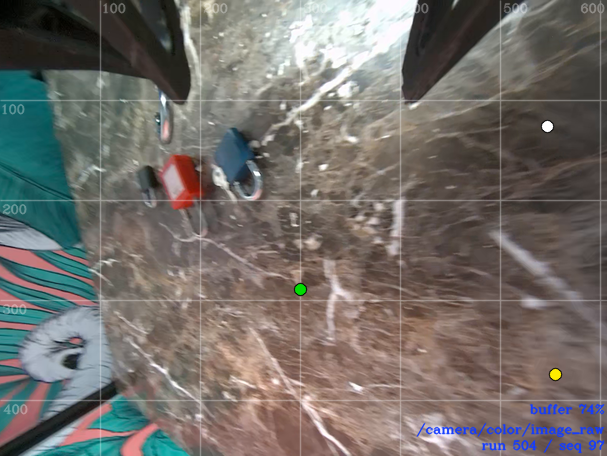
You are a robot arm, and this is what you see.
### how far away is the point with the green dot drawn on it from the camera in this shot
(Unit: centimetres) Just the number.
23

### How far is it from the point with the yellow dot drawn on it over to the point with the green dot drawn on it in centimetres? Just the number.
17

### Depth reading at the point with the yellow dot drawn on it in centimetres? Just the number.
14

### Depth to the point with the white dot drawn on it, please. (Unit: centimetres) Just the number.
13

